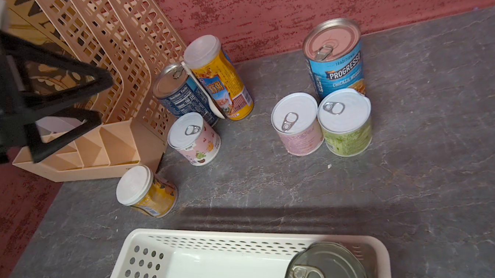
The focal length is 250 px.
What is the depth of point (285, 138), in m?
0.382
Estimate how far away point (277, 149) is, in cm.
44.1
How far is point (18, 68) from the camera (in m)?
0.193
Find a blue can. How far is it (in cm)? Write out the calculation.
Pixel: (333, 41)
Endpoints: (329, 20), (337, 89)
Span in pixels = √((337 − 329)² + (89 − 20)²) = 69 px
Actual span ≈ 10.1 cm
Depth = focal length × actual span ÷ span in pixels = 250 × 10.1 ÷ 69 = 36.6 cm
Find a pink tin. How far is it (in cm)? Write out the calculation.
Pixel: (294, 115)
Endpoints: (274, 128), (317, 121)
Span in pixels = √((317 − 274)² + (128 − 121)²) = 44 px
Actual span ≈ 6.6 cm
Depth = focal length × actual span ÷ span in pixels = 250 × 6.6 ÷ 44 = 37.5 cm
